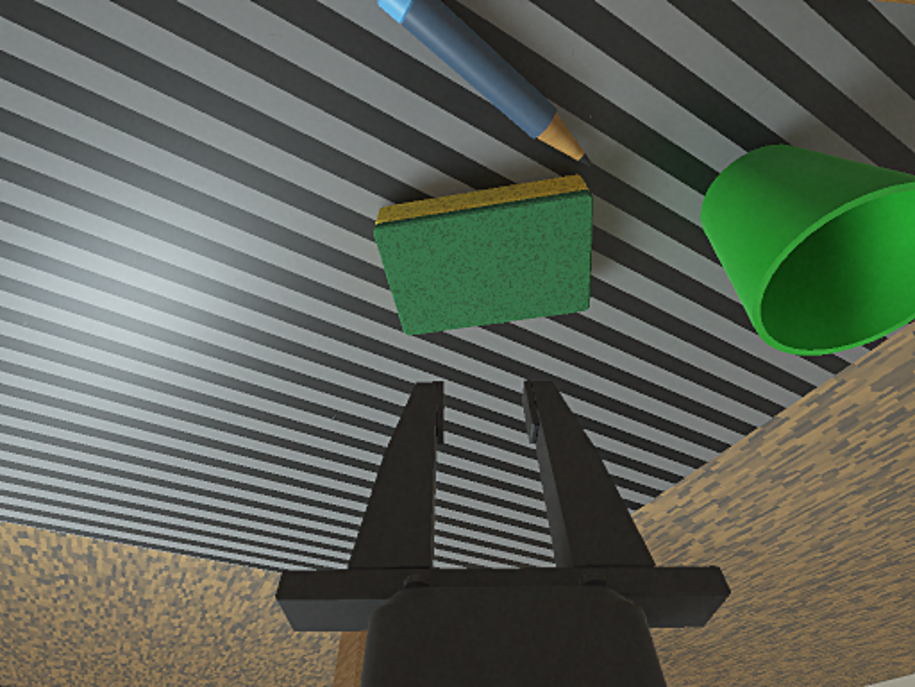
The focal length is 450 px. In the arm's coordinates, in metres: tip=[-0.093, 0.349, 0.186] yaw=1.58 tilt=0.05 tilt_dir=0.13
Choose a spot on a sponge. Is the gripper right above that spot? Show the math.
Sponge: at (488, 254)
Spot straight below the gripper: (471, 247)
Error right in the image ~ 0.009 m
Error up in the image ~ -0.003 m
Image right, in the arm's axes = (cos(yaw), sin(yaw)) = (cos(1.58), sin(1.58)) = (-0.009, 1.000)
Image up, in the arm's axes = (-sin(yaw), cos(yaw)) = (-1.000, -0.009)
Move = error right * image right + error up * image up = 0.009 * (-0.009, 1.000) + (-0.003) * (-1.000, -0.009) = (0.003, 0.009) m
Goal = tip + move = (-0.093, 0.349) + (0.003, 0.009) = (-0.090, 0.358) m
Length of the move = sqrt(0.003**2 + 0.009**2) = 0.009 m
Lined up (within 0.02 m)? 0.009 < 0.02, so yes
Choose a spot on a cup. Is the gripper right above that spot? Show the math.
Cup: at (833, 265)
Spot straight below the gripper: (471, 247)
Error right in the image ~ 0.173 m
Error up in the image ~ -0.003 m
Image right, in the arm's axes = (cos(yaw), sin(yaw)) = (cos(1.58), sin(1.58)) = (-0.009, 1.000)
Image up, in the arm's axes = (-sin(yaw), cos(yaw)) = (-1.000, -0.009)
Move = error right * image right + error up * image up = 0.173 * (-0.009, 1.000) + (-0.003) * (-1.000, -0.009) = (0.001, 0.173) m
Goal = tip + move = (-0.093, 0.349) + (0.001, 0.173) = (-0.092, 0.522) m
Length of the move = sqrt(0.001**2 + 0.173**2) = 0.173 m
Lined up (within 0.02 m)? 0.173 >= 0.02, so no
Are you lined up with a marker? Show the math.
Marker: at (485, 70)
Spot straight below the gripper: (471, 247)
Error right in the image ~ 0.005 m
Error up in the image ~ 0.074 m
Image right, in the arm's axes = (cos(yaw), sin(yaw)) = (cos(1.58), sin(1.58)) = (-0.009, 1.000)
Image up, in the arm's axes = (-sin(yaw), cos(yaw)) = (-1.000, -0.009)
Move = error right * image right + error up * image up = 0.005 * (-0.009, 1.000) + 0.074 * (-1.000, -0.009) = (-0.074, 0.004) m
Goal = tip + move = (-0.093, 0.349) + (-0.074, 0.004) = (-0.167, 0.353) m
Length of the move = sqrt((-0.074)**2 + 0.004**2) = 0.074 m
Lined up (within 0.02 m)? 0.074 >= 0.02, so no
